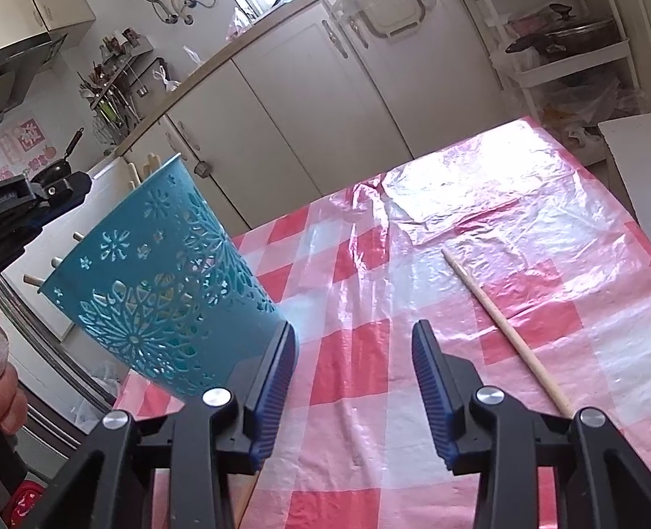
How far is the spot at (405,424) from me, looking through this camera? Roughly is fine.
16 centimeters
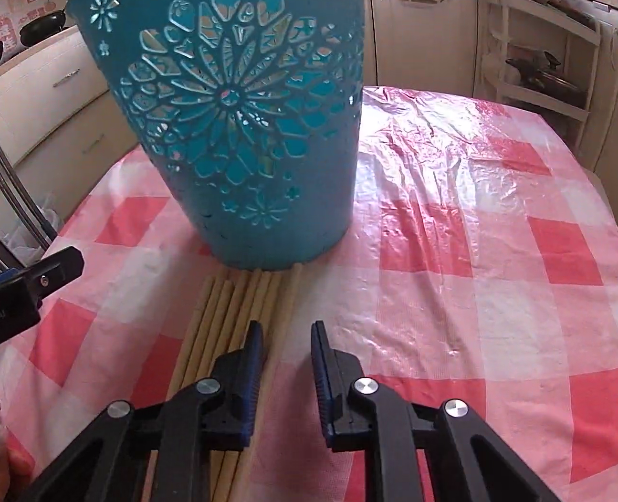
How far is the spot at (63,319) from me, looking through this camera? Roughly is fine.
15 centimeters
